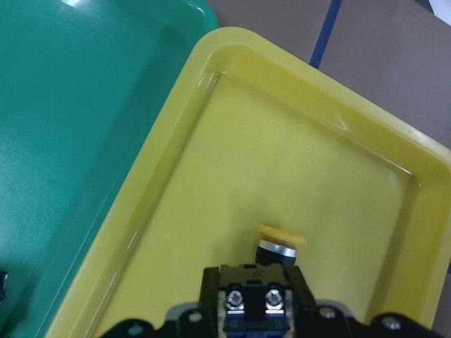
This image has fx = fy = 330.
Operator: The yellow tray seen at x=257, y=141 sideways from the fingers: how far?
Robot: right by 0.5in
Operator: Where do I need to move, side to side and up and down, to be pointing at the green tray seen at x=91, y=67?
(A) left by 4.4in / down by 4.8in
(B) left by 4.4in / up by 4.8in
(C) right by 4.4in / up by 4.8in
(D) right by 4.4in / down by 4.8in
Robot: B
Operator: In the approach direction, what's the distance between the fingertips and the yellow tray seen at x=257, y=141?
(A) 1.7in
(B) 7.5in
(C) 4.6in
(D) 2.8in
Robot: C
